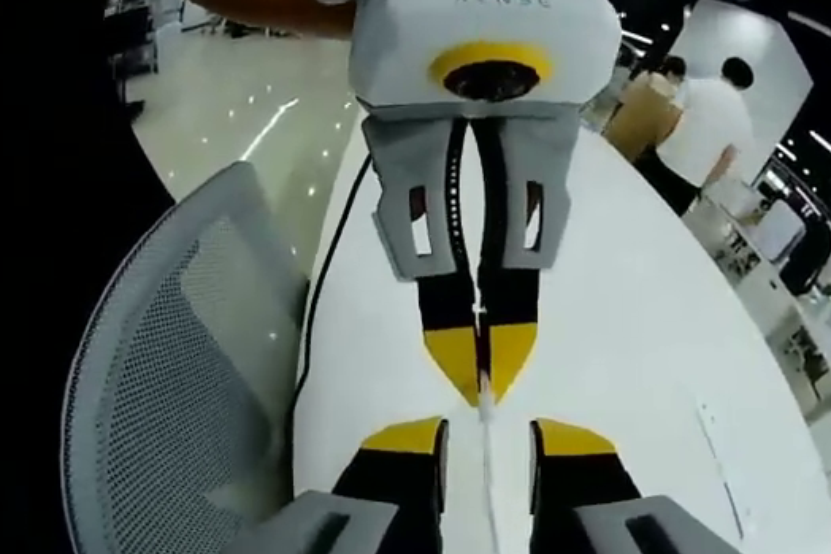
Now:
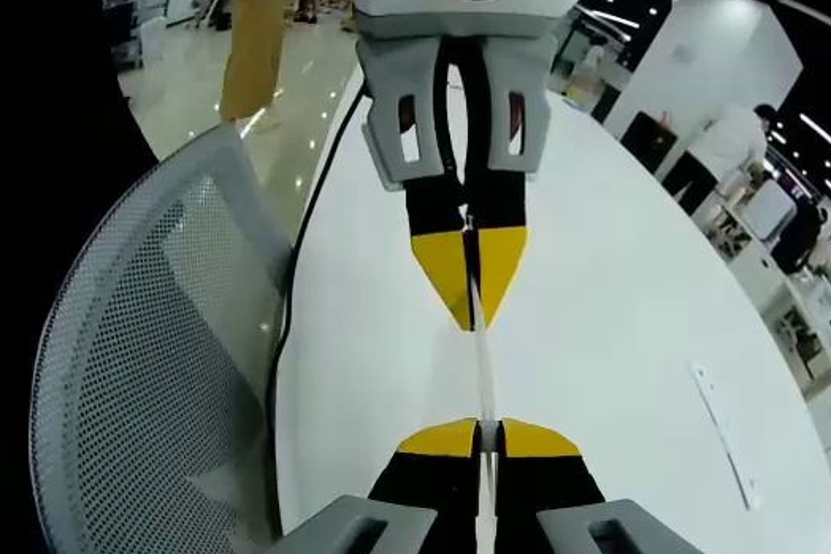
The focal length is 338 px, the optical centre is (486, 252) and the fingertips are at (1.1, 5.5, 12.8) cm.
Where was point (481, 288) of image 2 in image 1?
[491, 377]
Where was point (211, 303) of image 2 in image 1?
[227, 331]
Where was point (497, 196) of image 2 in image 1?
[510, 290]
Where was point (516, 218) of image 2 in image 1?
[528, 315]
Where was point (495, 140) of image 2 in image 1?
[511, 237]
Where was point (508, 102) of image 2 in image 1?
[525, 193]
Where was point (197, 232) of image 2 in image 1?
[214, 266]
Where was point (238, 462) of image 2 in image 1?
[249, 476]
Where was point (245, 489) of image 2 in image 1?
[254, 500]
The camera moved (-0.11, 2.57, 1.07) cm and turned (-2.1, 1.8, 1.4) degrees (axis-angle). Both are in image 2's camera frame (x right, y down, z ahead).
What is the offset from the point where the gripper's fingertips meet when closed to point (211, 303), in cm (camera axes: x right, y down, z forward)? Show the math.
Same point in image 1: (227, 331)
Lens distortion: too large to triangulate
Depth ≈ 20.5 cm
Right of the camera ≈ -22.3 cm
Down from the camera ≈ 4.2 cm
Offset = (right, down, depth) − fingertips = (-22.3, 4.2, 20.5) − (1.1, 5.5, 12.8) = (-23.4, -1.3, 7.7) cm
Would the fingertips close on that exact spot? no
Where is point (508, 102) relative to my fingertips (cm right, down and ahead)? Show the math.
Same point in image 1: (525, 193)
Lens distortion: too large to triangulate
Depth ≈ 13.9 cm
Right of the camera ≈ 1.0 cm
Down from the camera ≈ -6.6 cm
Offset = (right, down, depth) − fingertips = (1.0, -6.6, 13.9) − (1.1, 5.5, 12.8) = (-0.1, -12.1, 1.1) cm
Would the fingertips close on that exact spot? no
